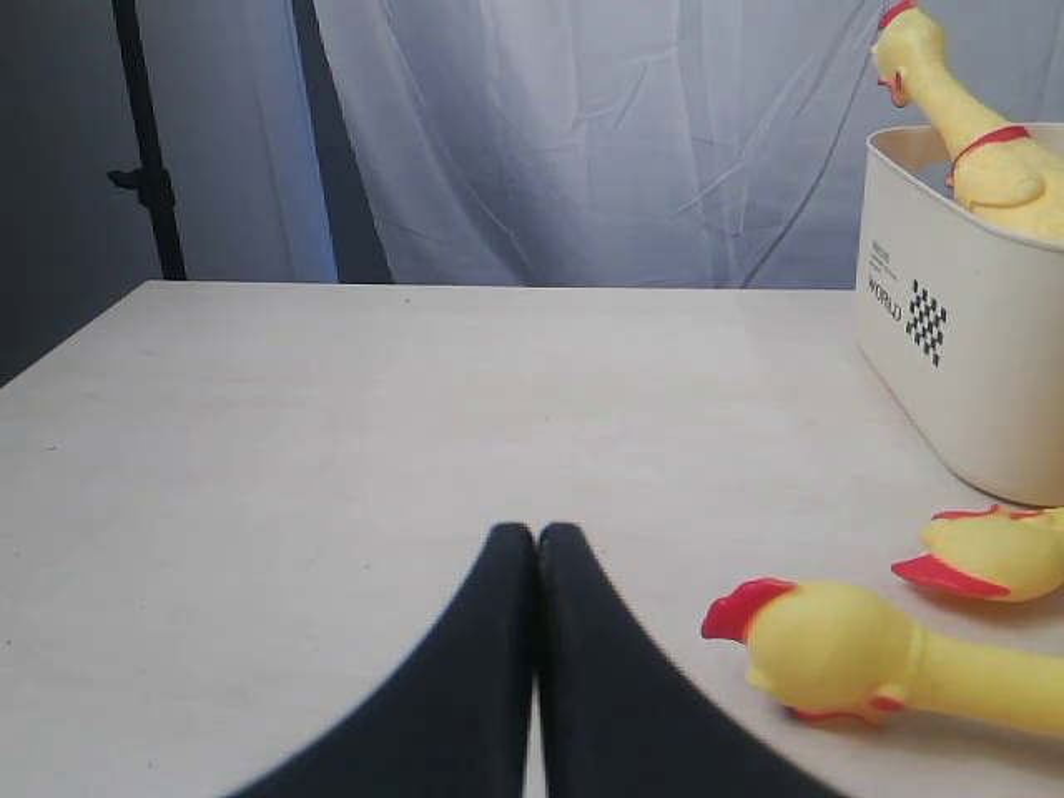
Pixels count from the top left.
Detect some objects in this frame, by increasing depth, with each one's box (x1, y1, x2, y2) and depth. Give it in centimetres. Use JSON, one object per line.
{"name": "yellow rubber chicken", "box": [702, 579, 1064, 738], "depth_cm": 29.6}
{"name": "yellow rubber chicken", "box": [893, 504, 1064, 602], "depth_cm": 34.8}
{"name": "white bin", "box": [855, 126, 1064, 505], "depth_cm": 41.6}
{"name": "yellow rubber chicken", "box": [873, 0, 1064, 243], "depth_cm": 49.1}
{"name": "black metal stand", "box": [108, 0, 186, 281], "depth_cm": 77.5}

